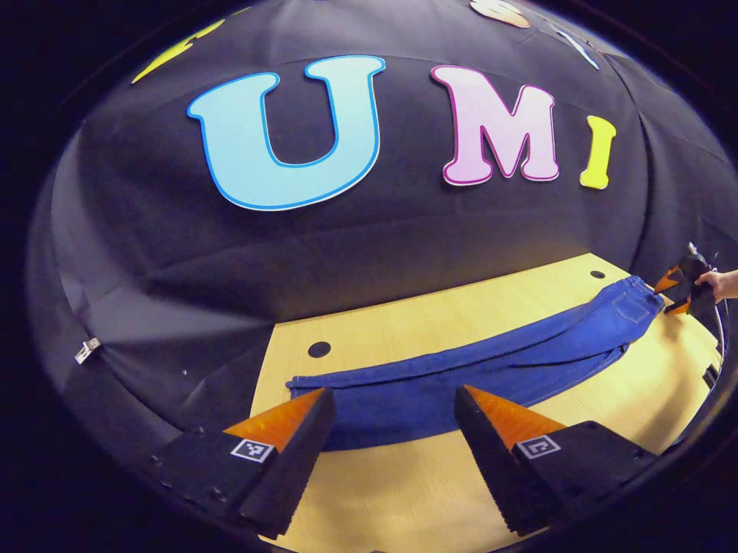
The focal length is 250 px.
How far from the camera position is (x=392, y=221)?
1.526 feet

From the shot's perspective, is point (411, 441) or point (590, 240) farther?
point (590, 240)

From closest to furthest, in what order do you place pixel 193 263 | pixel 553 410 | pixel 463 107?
1. pixel 553 410
2. pixel 463 107
3. pixel 193 263

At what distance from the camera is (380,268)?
0.535 m

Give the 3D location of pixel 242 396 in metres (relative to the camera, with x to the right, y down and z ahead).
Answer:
(-0.342, 0.351, 0.512)

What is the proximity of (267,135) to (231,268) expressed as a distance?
0.306m

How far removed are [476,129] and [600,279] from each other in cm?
60.7

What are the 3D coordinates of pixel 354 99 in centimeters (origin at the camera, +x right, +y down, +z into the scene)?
(-3.3, -32.8, 30.2)

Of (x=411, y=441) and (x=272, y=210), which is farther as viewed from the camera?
(x=272, y=210)

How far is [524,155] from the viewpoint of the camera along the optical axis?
0.389 meters

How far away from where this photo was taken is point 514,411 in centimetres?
9.7

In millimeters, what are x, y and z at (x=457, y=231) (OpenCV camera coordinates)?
(189, -111, 495)

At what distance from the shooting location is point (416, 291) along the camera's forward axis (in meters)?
0.587

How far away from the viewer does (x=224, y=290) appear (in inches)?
19.42

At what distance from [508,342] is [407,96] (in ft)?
1.836

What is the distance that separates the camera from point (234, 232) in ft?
1.371

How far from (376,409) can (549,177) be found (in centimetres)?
66.9

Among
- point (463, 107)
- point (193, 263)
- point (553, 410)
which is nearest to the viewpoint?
point (553, 410)

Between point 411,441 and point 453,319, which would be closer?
point 411,441

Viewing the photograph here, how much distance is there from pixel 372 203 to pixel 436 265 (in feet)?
0.728

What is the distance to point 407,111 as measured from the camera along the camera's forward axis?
0.332m

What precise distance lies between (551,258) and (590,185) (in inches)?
11.61

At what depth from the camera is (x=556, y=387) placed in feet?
0.941
